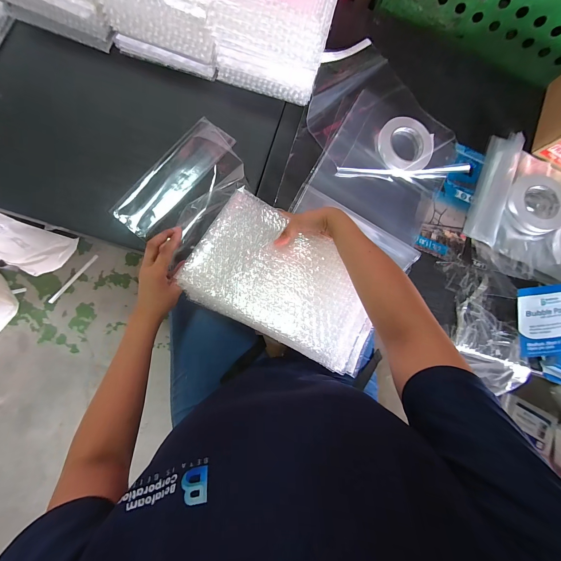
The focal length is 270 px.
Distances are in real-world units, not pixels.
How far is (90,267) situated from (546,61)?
5.472 feet

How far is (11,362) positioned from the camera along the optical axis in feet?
3.517

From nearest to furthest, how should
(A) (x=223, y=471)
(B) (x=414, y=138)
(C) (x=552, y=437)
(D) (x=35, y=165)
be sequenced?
(A) (x=223, y=471) < (D) (x=35, y=165) < (B) (x=414, y=138) < (C) (x=552, y=437)

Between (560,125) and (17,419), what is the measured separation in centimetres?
193.7

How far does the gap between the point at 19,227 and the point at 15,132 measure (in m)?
0.566

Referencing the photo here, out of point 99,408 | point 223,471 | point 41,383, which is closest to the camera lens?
point 223,471

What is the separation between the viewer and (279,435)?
26.2 centimetres

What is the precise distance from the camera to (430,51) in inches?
25.02

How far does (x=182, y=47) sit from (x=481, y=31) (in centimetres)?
75.9

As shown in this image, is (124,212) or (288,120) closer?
(124,212)

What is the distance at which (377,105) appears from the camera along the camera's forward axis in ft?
1.937

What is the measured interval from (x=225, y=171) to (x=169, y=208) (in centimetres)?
12.7

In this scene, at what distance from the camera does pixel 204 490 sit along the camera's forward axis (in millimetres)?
203

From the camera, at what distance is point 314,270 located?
1.421 ft

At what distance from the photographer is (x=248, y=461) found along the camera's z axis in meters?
0.247

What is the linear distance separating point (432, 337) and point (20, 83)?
2.612ft

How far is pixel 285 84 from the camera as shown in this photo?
51.4cm

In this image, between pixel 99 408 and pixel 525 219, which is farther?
pixel 525 219

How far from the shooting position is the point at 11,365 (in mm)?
1073

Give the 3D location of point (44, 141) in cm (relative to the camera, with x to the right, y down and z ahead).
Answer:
(-44.3, -26.1, 50.0)

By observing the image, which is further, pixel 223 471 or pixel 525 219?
pixel 525 219

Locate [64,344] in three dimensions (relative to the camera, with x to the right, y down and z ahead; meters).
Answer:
(-0.898, 0.268, 1.111)

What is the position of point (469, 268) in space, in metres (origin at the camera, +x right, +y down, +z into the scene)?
(0.416, -0.026, 0.589)
